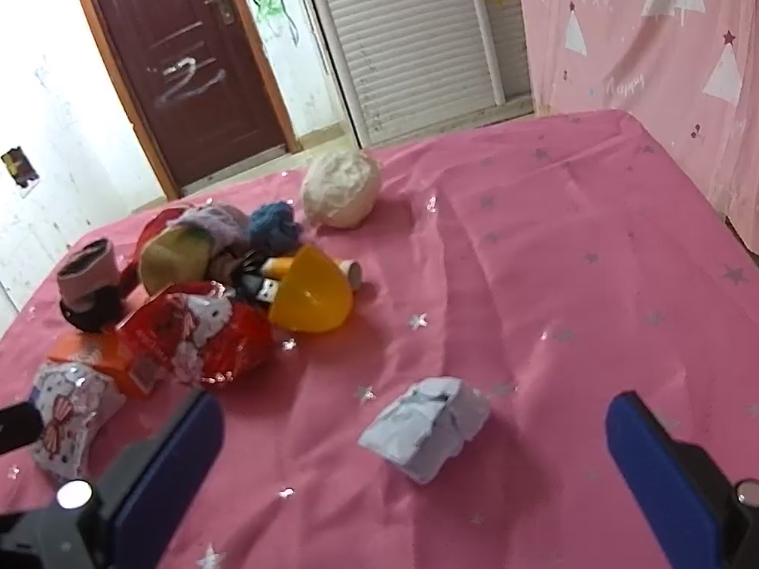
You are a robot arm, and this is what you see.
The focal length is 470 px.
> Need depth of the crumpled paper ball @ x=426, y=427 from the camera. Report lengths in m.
0.133 metres
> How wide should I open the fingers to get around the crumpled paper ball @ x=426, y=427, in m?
0.034 metres
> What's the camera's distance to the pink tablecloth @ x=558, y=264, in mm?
218 millimetres
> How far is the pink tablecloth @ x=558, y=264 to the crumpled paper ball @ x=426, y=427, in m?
0.119 metres
